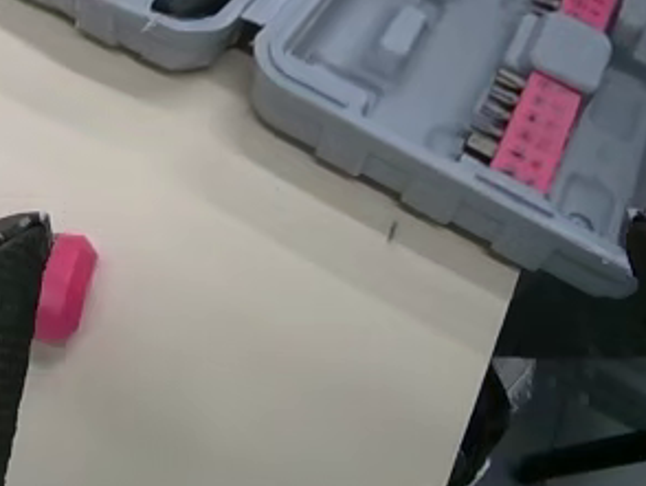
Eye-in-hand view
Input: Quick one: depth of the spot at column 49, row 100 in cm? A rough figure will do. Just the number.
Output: 22
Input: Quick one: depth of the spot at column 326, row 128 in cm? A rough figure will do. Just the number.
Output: 22
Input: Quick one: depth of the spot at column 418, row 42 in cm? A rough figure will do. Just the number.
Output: 26
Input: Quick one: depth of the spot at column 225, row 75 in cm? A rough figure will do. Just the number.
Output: 24
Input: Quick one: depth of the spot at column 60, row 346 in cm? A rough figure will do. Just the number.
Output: 18
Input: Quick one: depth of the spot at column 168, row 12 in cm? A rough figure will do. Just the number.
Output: 23
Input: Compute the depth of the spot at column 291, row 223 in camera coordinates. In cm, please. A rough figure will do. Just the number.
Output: 22
